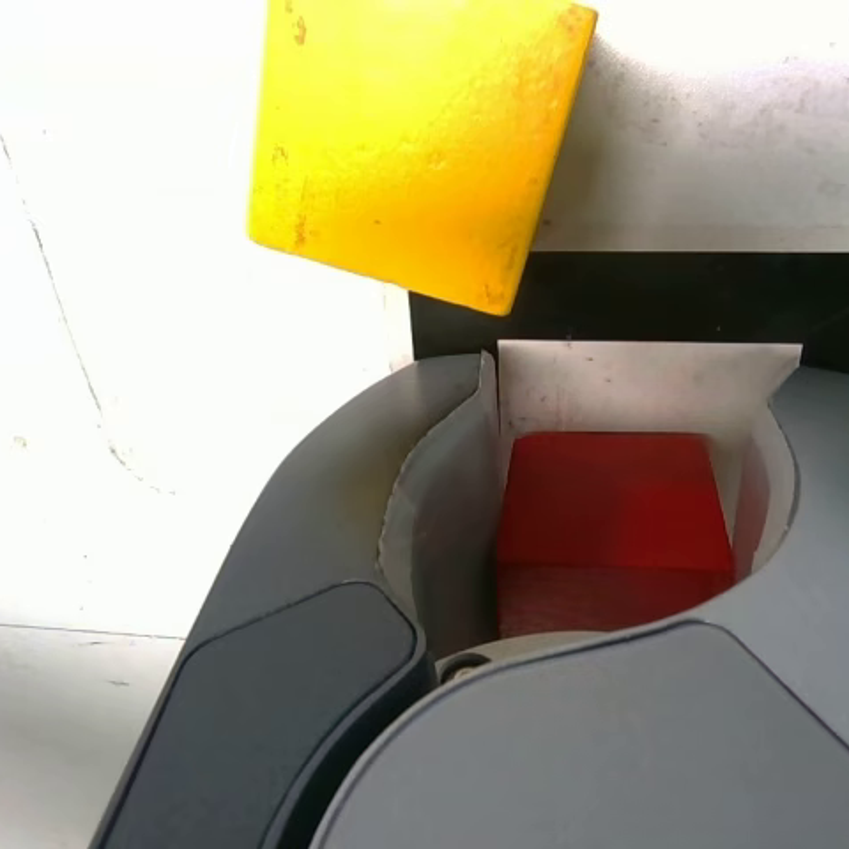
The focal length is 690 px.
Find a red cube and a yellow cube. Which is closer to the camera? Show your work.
Red cube: pixel (616, 506), depth ≈ 12.8 cm
Yellow cube: pixel (418, 135), depth ≈ 9.0 cm
Depths: 9.0 < 12.8
Closer: yellow cube
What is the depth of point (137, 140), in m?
0.134
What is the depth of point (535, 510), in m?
0.127
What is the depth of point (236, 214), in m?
0.138
